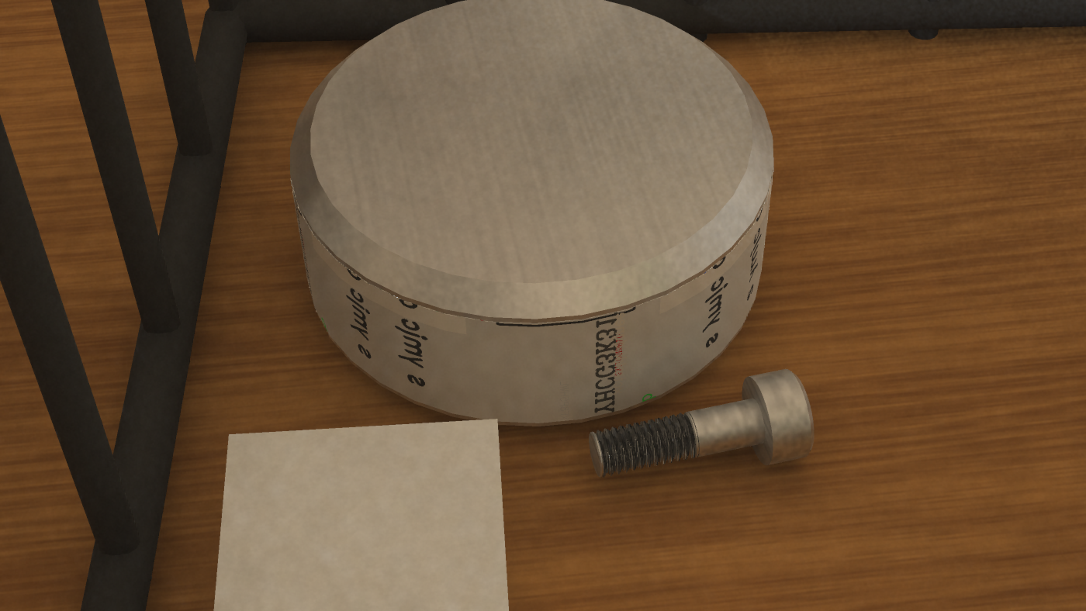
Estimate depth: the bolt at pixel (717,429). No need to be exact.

Approximately 27 centimetres

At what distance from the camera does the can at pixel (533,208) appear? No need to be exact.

Approximately 27 centimetres

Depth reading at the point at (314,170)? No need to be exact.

Approximately 28 centimetres

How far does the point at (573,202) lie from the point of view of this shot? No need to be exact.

Approximately 27 centimetres

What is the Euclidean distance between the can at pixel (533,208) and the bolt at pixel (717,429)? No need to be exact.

Approximately 5 centimetres

